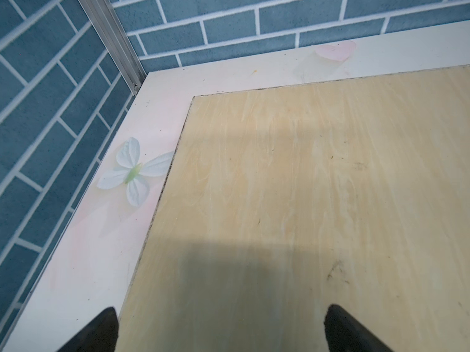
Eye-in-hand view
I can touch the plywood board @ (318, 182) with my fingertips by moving 3.3 in to the right, 0.4 in up and 4.0 in forward.
